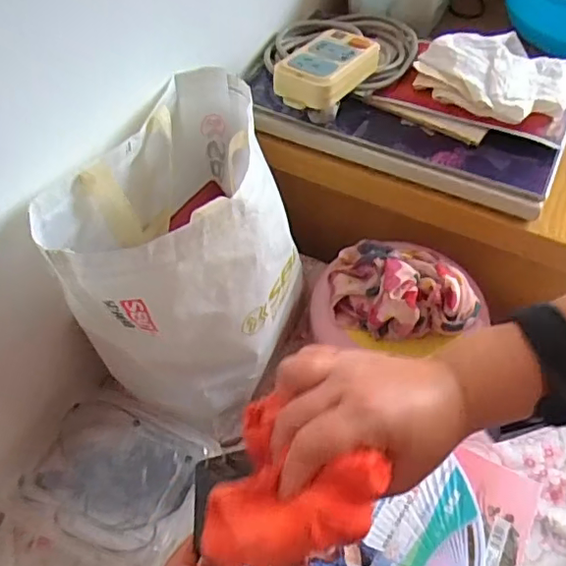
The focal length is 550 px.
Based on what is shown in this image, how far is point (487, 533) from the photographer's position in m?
0.503

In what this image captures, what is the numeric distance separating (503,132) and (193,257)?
41.3 cm

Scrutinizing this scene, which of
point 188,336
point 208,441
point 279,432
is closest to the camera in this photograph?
point 279,432

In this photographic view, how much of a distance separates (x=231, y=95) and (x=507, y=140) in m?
0.313

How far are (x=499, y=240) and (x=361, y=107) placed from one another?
229 millimetres

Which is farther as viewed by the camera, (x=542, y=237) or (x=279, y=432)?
(x=542, y=237)

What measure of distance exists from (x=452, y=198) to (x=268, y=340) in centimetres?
26.0

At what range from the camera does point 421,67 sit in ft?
2.197

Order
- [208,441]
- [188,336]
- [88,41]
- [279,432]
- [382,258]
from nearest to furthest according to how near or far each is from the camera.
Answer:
[279,432]
[188,336]
[208,441]
[382,258]
[88,41]

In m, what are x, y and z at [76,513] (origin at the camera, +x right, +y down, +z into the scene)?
(-0.185, 0.206, 0.495)

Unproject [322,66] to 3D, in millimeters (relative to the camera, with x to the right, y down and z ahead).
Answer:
(43, -236, 605)

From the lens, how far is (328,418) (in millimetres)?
292

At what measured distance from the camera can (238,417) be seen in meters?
0.600

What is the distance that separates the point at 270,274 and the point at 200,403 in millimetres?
156

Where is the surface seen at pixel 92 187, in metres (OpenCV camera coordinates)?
(-0.160, -0.081, 0.466)

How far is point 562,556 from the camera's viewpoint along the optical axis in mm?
536

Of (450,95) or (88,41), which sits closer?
(450,95)

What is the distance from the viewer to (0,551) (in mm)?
534

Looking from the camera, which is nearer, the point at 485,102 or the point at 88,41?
the point at 485,102

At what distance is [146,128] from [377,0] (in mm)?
459

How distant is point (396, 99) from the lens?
0.661 m

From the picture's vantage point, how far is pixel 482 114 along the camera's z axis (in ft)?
2.070

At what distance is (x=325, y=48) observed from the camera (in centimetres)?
63.5
